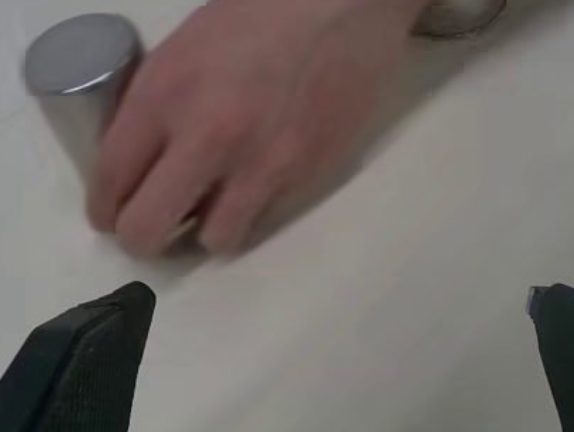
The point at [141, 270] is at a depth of 0.246 metres.
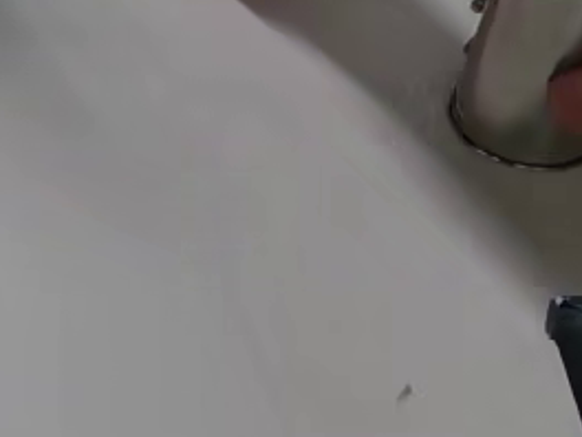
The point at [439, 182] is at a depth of 0.319 metres.
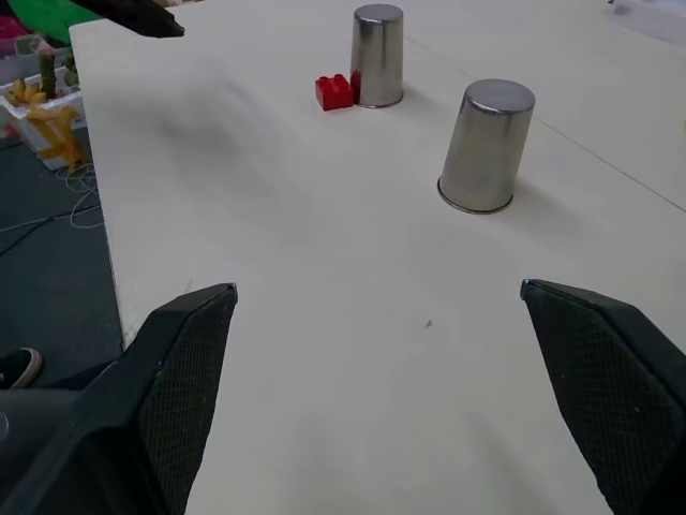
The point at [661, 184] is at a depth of 0.332 metres.
